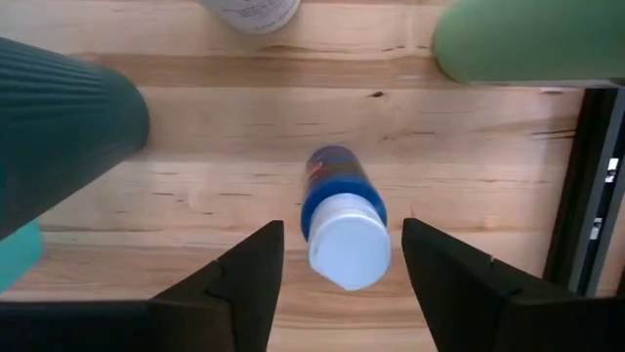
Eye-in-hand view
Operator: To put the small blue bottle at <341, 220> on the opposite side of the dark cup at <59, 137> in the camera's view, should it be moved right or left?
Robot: left
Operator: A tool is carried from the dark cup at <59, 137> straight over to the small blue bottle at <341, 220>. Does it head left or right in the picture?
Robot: right
